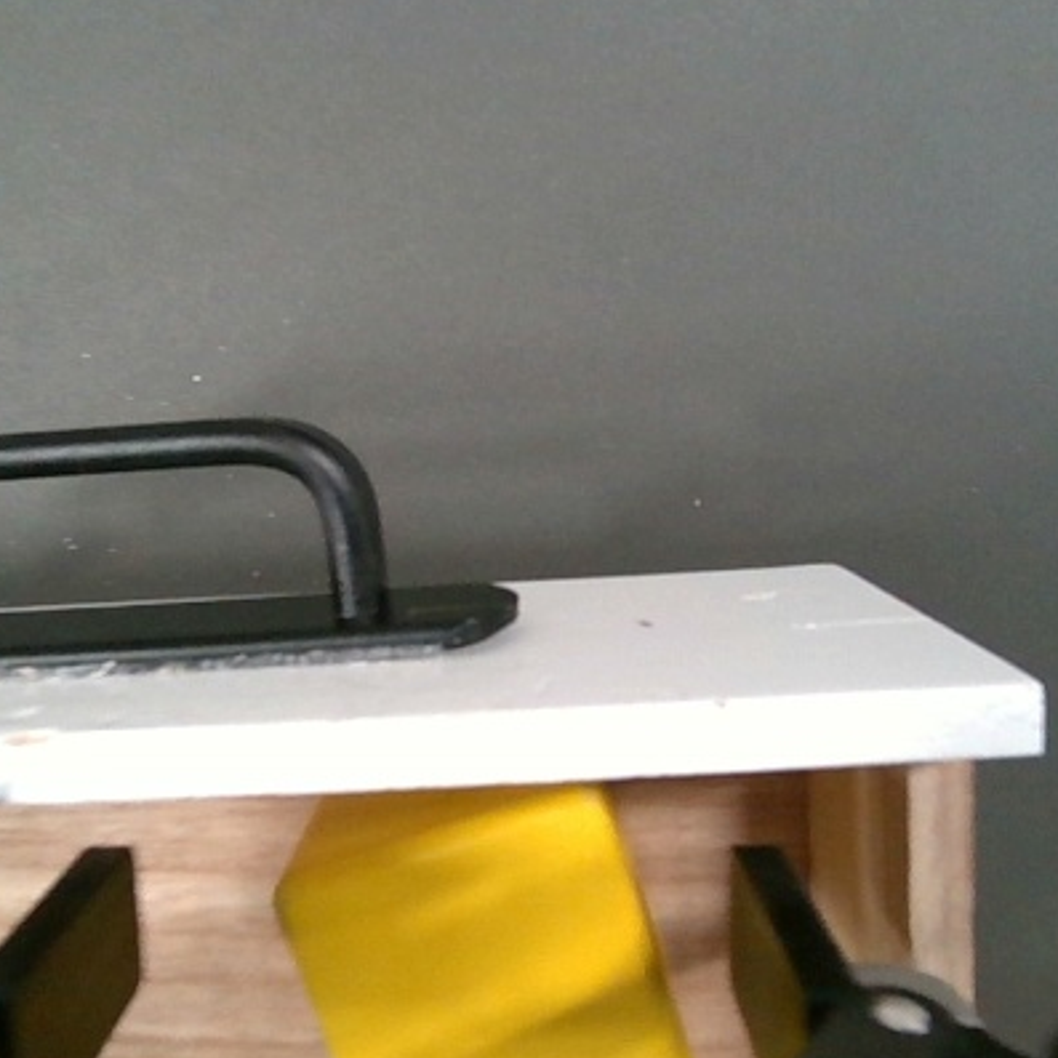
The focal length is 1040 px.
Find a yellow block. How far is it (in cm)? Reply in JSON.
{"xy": [470, 928], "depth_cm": 14.2}
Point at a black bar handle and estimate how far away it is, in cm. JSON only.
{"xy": [294, 449], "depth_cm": 14.9}
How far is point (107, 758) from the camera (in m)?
0.120
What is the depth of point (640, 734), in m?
0.119
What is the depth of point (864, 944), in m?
0.161
